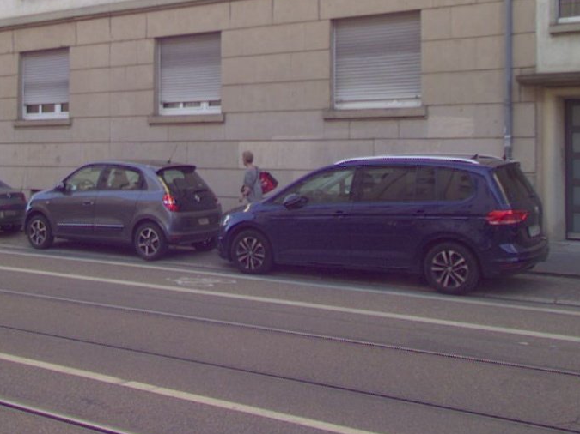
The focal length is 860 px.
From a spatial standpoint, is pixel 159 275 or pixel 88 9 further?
pixel 88 9

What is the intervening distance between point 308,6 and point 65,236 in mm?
6101

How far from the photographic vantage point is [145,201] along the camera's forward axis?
13.3 metres

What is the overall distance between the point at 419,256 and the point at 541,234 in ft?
4.91

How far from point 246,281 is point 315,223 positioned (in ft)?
3.96

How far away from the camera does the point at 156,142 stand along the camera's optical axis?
17.8 metres

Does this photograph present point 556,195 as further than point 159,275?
Yes

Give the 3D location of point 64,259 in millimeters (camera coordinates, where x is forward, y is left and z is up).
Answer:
(13621, 3644, -693)

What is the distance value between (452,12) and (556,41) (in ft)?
5.57

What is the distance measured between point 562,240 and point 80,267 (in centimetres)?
743

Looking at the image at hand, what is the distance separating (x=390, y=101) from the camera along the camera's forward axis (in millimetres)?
15524

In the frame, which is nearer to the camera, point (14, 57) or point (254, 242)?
point (254, 242)

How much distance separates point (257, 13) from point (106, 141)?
179 inches

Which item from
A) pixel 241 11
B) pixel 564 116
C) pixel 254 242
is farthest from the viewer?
pixel 241 11

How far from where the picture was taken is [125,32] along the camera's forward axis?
18088 mm

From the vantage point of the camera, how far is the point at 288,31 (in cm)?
1615

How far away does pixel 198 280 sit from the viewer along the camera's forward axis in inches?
442

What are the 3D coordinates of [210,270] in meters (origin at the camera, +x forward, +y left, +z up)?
(12.70, 1.19, -0.77)

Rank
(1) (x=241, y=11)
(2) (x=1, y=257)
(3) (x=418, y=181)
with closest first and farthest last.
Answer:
(3) (x=418, y=181) < (2) (x=1, y=257) < (1) (x=241, y=11)

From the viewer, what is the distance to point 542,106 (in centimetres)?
1414

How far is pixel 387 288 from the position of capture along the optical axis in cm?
1143

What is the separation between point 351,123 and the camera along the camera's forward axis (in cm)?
1565

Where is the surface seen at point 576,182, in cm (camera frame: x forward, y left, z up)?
(1444, -444, 57)
